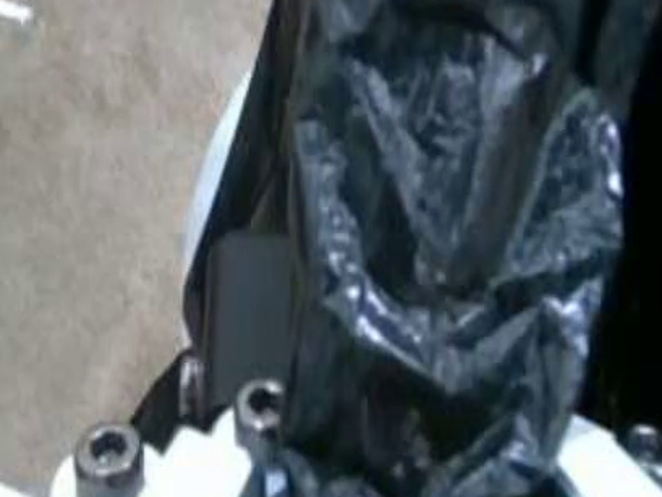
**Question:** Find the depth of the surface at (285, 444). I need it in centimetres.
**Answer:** Roughly 9.3 cm.

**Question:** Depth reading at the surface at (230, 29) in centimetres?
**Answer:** Roughly 77.3 cm.

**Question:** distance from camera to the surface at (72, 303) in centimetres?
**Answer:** Roughly 58.4 cm.

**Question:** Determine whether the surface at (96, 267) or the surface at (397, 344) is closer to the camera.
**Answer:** The surface at (397, 344).

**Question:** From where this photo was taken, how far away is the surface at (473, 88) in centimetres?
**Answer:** Roughly 8.6 cm.

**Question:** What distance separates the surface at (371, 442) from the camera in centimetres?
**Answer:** Roughly 8.6 cm.

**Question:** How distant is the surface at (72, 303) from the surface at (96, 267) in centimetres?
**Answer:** Roughly 3.2 cm.

